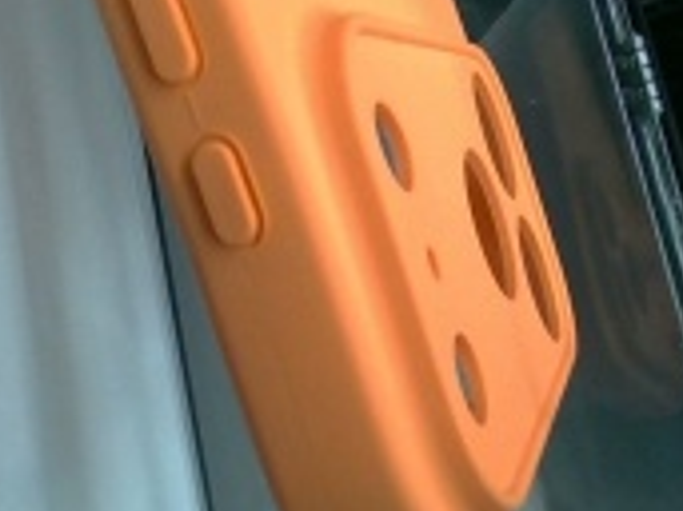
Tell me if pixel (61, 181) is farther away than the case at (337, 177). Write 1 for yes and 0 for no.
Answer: 1
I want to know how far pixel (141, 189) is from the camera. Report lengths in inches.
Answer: Somewhere near 7 in.
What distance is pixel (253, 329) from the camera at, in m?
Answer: About 0.07 m.
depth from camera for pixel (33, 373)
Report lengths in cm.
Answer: Around 14 cm.
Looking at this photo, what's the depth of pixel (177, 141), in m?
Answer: Estimated at 0.07 m.
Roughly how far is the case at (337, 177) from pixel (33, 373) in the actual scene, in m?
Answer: Looks like 0.09 m.
